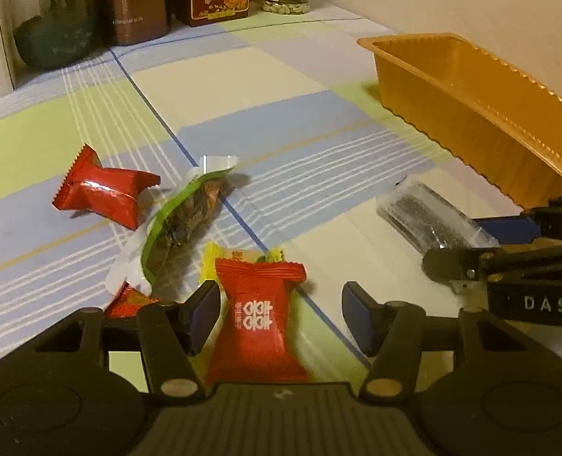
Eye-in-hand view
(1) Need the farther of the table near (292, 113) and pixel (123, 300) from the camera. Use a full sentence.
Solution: Looking at the table near (292, 113) and pixel (123, 300), the one further back is the table near (292, 113).
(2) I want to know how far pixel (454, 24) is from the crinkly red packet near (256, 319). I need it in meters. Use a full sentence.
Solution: The segment joining pixel (454, 24) and the crinkly red packet near (256, 319) has a length of 0.55 m.
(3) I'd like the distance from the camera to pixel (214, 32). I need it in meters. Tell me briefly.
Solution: Pixel (214, 32) appears at a camera distance of 0.45 m.
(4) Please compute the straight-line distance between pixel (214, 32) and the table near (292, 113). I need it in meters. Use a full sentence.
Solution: A straight line from pixel (214, 32) to the table near (292, 113) would be 0.25 m long.
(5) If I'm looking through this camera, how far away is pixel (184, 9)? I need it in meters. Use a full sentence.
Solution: From where the picture was taken, pixel (184, 9) is about 0.45 m away.
